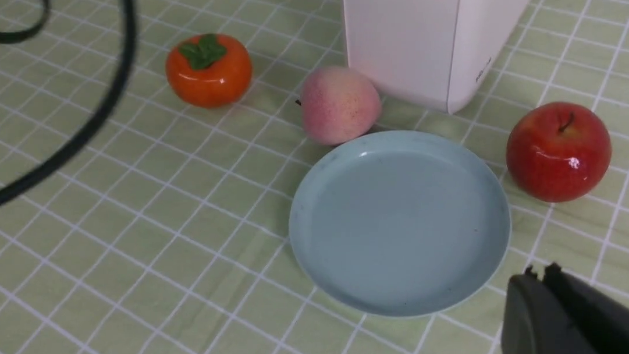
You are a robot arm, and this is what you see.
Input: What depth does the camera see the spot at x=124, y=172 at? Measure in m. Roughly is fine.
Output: 0.56
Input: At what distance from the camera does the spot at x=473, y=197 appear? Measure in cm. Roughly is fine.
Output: 46
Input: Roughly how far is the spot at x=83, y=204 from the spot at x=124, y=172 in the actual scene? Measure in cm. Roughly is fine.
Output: 5
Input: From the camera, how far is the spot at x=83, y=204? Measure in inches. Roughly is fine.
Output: 21
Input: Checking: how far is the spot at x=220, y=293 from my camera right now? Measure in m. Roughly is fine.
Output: 0.45
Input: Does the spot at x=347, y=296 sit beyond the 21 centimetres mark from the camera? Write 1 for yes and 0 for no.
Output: 1
